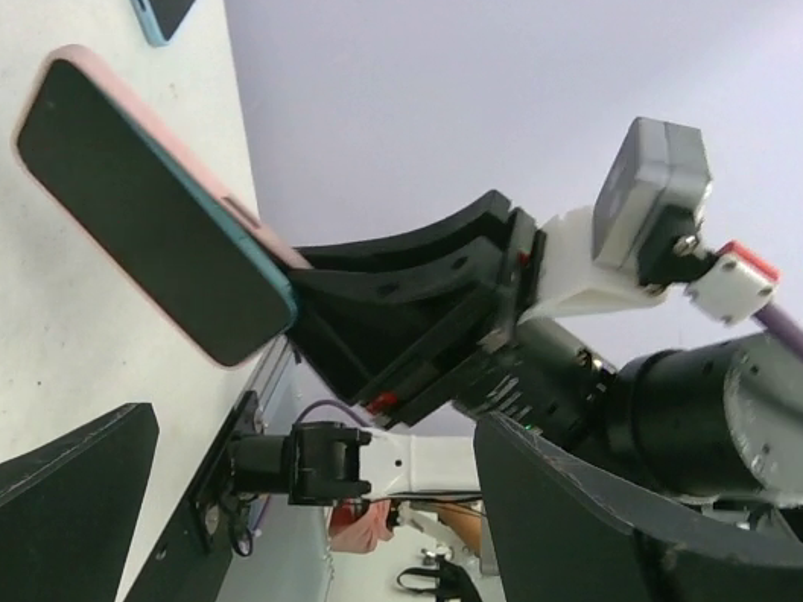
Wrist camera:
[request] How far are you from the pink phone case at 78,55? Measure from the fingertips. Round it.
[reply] 0.18 m
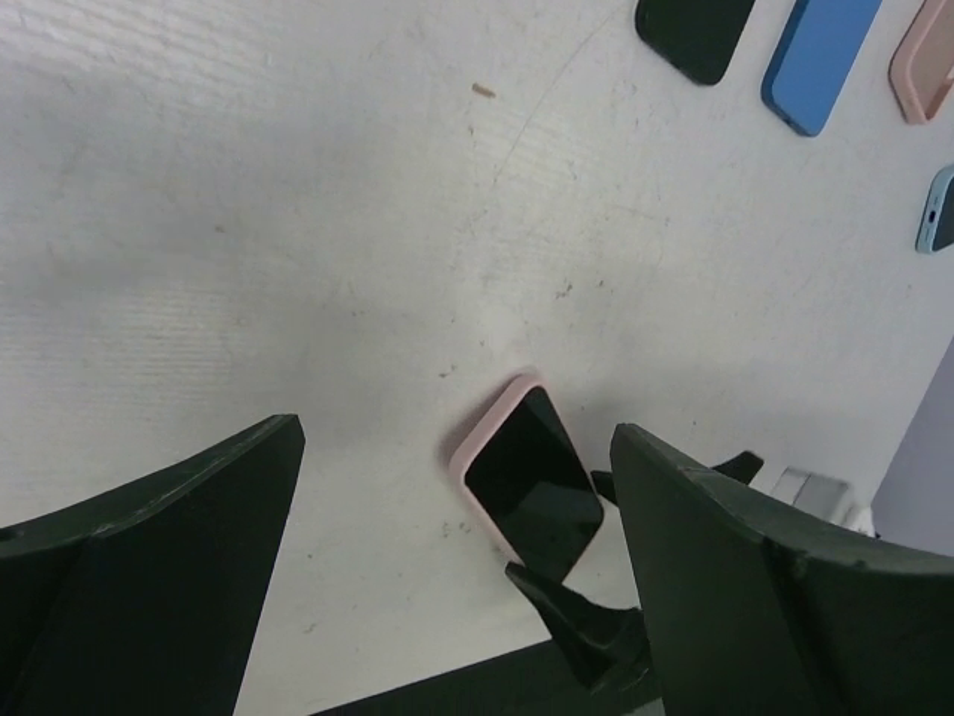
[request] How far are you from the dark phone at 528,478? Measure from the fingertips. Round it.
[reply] 0.20 m
